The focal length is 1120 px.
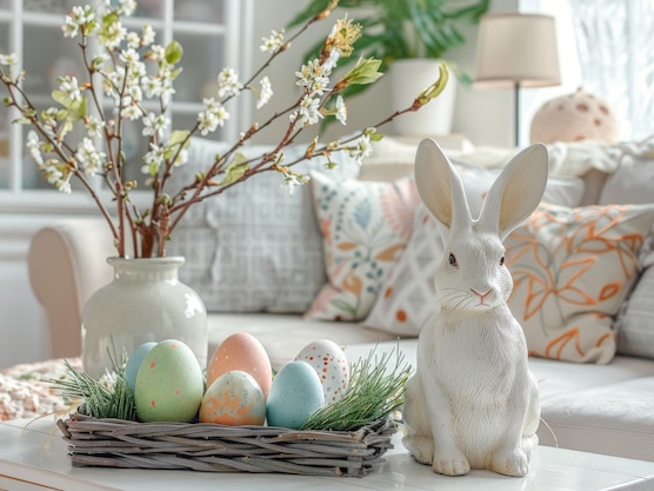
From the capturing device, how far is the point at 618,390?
191 cm

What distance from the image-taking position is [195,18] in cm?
374

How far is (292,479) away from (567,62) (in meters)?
2.79

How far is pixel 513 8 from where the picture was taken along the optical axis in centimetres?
374

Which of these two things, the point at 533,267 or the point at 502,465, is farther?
the point at 533,267

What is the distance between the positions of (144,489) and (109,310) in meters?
0.52

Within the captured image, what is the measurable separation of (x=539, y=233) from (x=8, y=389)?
1149 mm

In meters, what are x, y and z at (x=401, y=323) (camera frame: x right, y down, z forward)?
(0.17, 0.17, 2.51)

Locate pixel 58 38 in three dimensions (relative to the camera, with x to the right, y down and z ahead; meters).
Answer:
(-0.87, -0.67, 3.62)

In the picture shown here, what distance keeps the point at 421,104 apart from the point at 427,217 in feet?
4.02

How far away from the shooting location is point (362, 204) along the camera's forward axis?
2745 millimetres

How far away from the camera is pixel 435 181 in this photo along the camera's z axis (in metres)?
1.17

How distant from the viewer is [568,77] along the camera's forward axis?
3.62m

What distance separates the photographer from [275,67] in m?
4.25

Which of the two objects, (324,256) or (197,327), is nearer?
(197,327)

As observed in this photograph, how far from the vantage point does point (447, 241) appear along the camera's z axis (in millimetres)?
1160

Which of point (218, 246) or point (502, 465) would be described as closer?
point (502, 465)

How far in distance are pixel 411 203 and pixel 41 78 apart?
4.83ft

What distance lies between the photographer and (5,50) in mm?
3524

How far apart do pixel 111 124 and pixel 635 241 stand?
1.21 meters

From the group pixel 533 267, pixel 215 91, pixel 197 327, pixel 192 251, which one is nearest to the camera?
pixel 197 327

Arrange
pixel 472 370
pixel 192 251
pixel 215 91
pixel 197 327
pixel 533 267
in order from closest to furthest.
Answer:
pixel 472 370 → pixel 197 327 → pixel 533 267 → pixel 192 251 → pixel 215 91

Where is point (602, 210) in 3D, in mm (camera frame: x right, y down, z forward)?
(578, -74, 2359)
